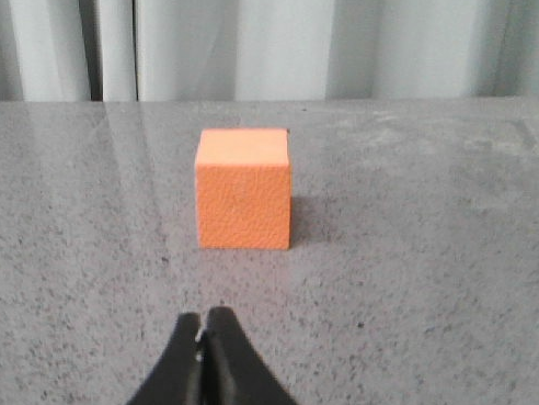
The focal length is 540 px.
### Please work out how wide the orange block at [242, 164] is. Tell me briefly.
The orange block at [242, 164]: about 58 mm.

### The orange block at [242, 164], length end to end? Tell me briefly.
84 mm or so.

### So how far away from us is the orange block at [242, 164] in this picture? Tell me briefly.
Roughly 325 mm from the viewpoint.

